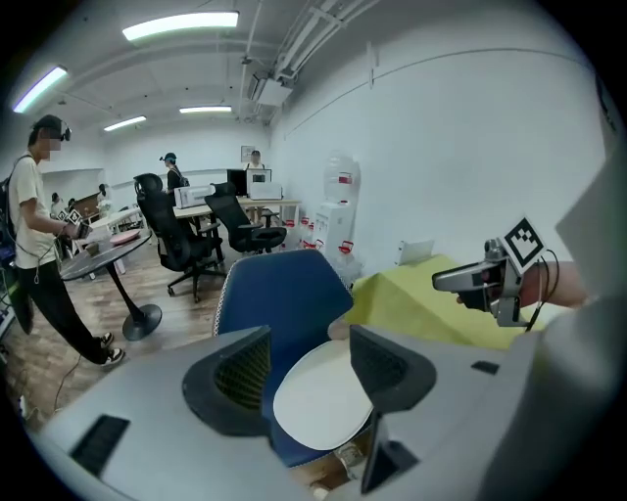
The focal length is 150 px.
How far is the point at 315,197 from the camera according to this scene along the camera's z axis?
219.0 cm

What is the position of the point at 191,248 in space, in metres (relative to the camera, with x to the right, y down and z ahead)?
(-1.167, -0.033, 1.177)

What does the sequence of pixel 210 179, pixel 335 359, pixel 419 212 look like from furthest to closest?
1. pixel 210 179
2. pixel 419 212
3. pixel 335 359

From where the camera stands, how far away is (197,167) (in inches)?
155.96

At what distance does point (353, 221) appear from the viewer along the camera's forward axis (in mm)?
1536

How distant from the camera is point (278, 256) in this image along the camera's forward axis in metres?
0.432

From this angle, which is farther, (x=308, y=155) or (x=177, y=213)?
(x=308, y=155)

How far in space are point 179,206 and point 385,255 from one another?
2429 millimetres

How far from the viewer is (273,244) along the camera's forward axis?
155.5 centimetres

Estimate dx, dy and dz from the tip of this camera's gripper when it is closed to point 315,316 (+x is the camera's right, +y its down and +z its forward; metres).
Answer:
(-0.001, 0.181, 0.397)

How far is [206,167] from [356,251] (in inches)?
226.76

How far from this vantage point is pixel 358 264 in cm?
150.6

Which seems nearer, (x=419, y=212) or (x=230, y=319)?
(x=230, y=319)

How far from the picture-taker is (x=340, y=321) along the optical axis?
0.677 meters

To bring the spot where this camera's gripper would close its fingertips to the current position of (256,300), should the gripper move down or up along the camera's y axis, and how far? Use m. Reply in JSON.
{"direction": "down", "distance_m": 0.087}

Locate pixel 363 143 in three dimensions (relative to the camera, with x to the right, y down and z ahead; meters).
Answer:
(0.486, -1.059, 1.217)

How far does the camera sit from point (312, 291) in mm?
476

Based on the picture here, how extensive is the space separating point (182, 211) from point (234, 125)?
477.1cm

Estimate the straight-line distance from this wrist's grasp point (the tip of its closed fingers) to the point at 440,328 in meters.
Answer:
0.431

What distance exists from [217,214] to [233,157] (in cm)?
466.1

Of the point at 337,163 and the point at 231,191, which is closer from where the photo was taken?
the point at 337,163

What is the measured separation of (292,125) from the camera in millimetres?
2643

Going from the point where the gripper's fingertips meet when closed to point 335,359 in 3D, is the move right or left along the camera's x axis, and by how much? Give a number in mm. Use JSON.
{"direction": "right", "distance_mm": 77}

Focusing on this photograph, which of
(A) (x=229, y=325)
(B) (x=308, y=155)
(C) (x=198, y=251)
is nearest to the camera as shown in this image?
(A) (x=229, y=325)

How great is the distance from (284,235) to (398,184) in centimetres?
129.0

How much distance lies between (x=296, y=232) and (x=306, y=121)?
6.656ft

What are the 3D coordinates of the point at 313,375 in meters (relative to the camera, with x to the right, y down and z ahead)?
(0.000, 0.453, 0.448)
